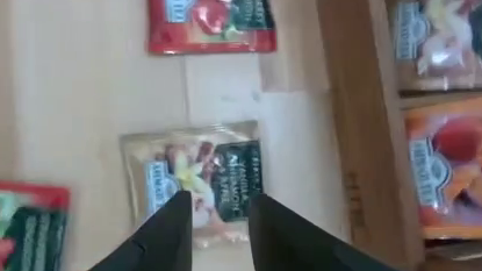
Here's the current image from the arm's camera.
(1) How far is the brown tray @ (351, 101) beyond where the jaws currently end, along the gripper axis? Use a full sentence.
Solution: The brown tray @ (351, 101) lies ahead of the gripper tips, along the gripper axis, by 104 mm.
(2) How far is the pale sachet @ (193, 172) beyond where the jaws currently end, along the gripper axis? Use a full sentence.
Solution: The pale sachet @ (193, 172) lies ahead of the gripper tips, along the gripper axis, by 92 mm.
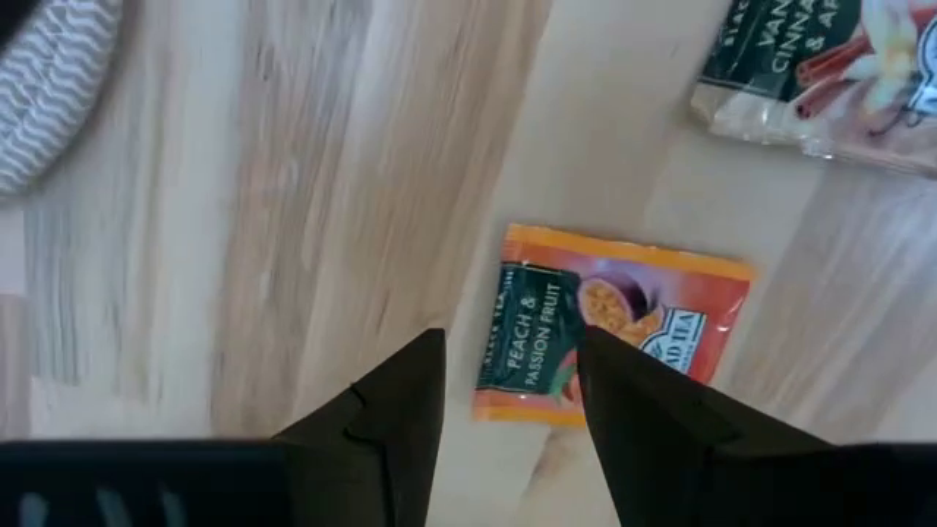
(3) How far is the pale sachet @ (820, 75) beyond where the jaws currently end, along the gripper axis? Use a full sentence.
Solution: The pale sachet @ (820, 75) lies ahead of the gripper tips, along the gripper axis, by 37 mm.
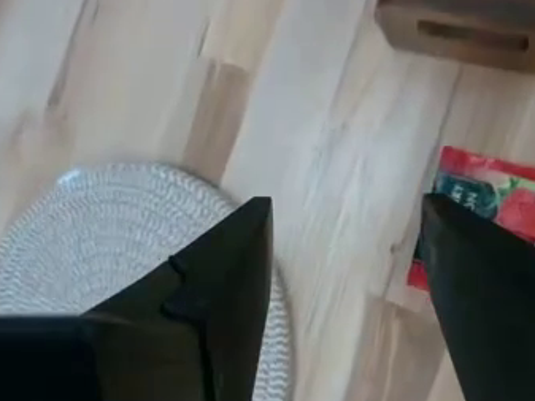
(4) How far is the round grey-white disc @ (124, 257) beyond where the jaws currently end, along the gripper axis? Use a full sentence.
Solution: The round grey-white disc @ (124, 257) lies ahead of the gripper tips, along the gripper axis, by 141 mm.
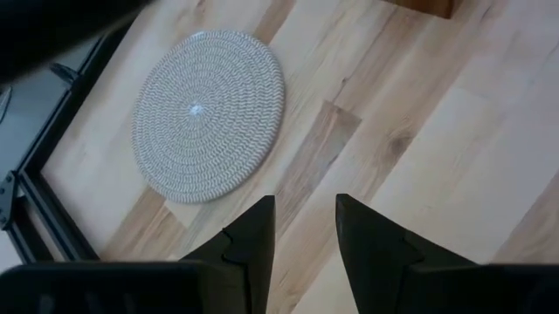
(5) How far is the round woven disc @ (208, 113) beyond where the jaws currently end, along the gripper axis? Use a full sentence.
Solution: The round woven disc @ (208, 113) lies ahead of the gripper tips, along the gripper axis, by 205 mm.
